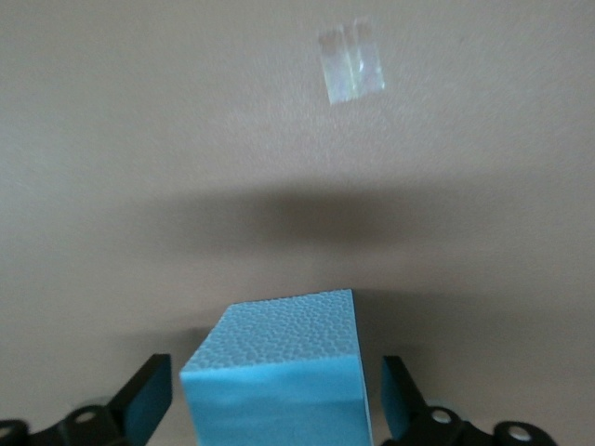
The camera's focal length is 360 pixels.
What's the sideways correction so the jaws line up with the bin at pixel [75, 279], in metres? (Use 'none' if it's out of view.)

none

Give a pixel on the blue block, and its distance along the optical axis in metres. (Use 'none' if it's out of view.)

[280, 373], 0.115m

